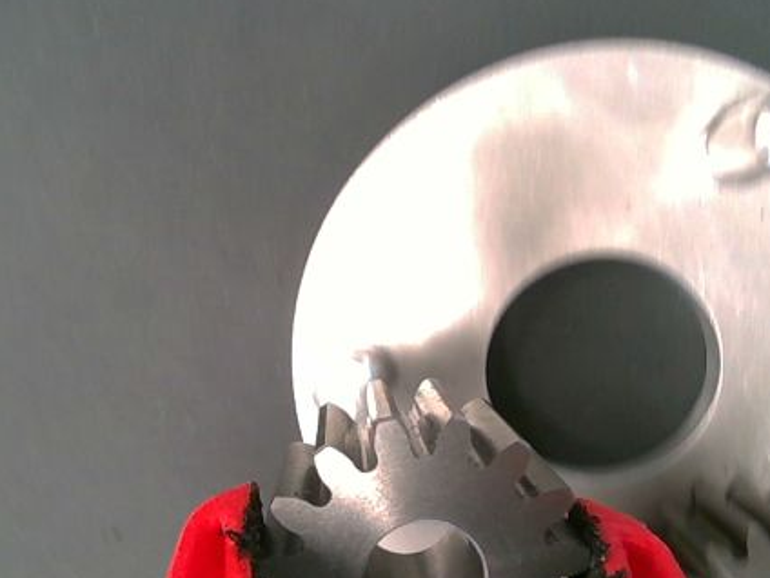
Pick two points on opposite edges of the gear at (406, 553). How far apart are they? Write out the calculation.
True span ≈ 3.7 cm
Edge pixels: (272, 536), (571, 574)
Apparent span = √((571 - 272)² + (574 - 536)²) = 301 px
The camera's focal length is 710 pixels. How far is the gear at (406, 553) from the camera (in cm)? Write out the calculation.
Distance from the camera = focal length × true span / apparent span = 710 × 3.7 / 301 = 8.7 cm
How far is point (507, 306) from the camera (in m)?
0.157
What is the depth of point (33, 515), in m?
0.178
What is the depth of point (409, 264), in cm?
15.2
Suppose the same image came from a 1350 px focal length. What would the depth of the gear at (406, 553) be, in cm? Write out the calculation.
Distance from the camera = focal length × true span / apparent span = 1350 × 3.7 / 301 = 16.6 cm
